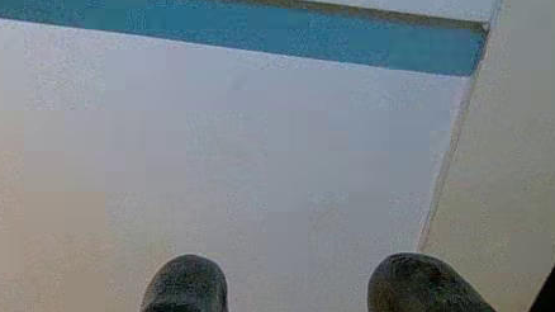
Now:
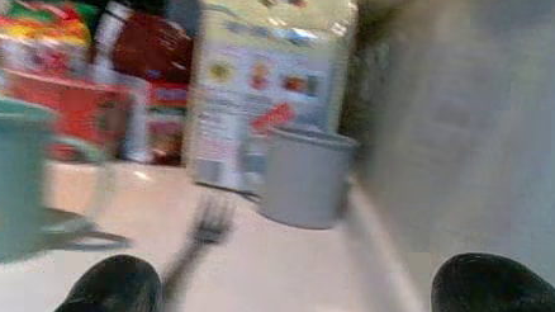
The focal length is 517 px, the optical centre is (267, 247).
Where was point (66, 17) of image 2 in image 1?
out of view
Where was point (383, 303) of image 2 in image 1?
out of view
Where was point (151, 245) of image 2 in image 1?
out of view
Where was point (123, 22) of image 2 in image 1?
out of view
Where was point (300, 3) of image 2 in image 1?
out of view
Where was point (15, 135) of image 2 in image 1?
out of view
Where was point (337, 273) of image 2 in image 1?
out of view
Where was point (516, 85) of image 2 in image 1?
out of view
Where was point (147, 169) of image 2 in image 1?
out of view
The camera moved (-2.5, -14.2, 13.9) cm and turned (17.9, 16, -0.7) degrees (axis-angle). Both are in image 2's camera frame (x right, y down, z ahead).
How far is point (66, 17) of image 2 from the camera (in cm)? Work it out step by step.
Match in image 1: out of view, so can't triangulate
Depth by eye ≈ 60.4 cm
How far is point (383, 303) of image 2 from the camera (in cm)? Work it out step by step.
Match in image 1: out of view, so can't triangulate
Depth by eye ≈ 30.9 cm
